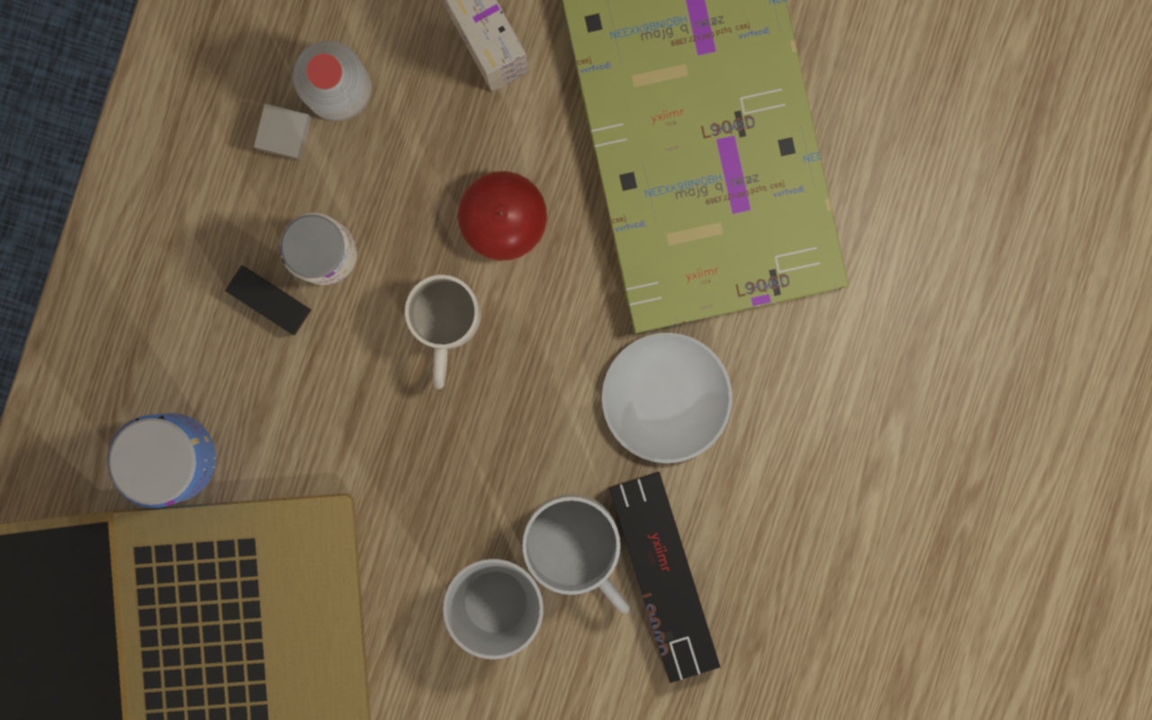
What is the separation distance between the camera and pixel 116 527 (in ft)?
9.746

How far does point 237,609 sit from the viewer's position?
296.9cm

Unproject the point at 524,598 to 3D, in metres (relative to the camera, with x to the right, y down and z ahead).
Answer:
(-0.047, 0.218, 2.978)

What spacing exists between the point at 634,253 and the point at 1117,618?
1.829 ft

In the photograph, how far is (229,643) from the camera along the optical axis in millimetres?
2970

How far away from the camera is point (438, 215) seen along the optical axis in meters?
2.984

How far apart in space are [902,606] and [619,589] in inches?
10.21

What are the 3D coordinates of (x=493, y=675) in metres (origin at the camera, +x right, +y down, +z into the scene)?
(-0.075, 0.289, 2.982)

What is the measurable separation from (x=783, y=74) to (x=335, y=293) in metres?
0.456

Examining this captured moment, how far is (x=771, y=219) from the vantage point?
115.24 inches

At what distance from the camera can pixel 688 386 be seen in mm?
2979

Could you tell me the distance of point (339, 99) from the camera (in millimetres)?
2859

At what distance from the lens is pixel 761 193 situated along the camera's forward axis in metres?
2.927

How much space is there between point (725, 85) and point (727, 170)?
3.00 inches

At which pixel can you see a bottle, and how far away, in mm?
(332, 81), 2822 mm

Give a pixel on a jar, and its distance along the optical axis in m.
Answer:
(161, 459), 2.836 m
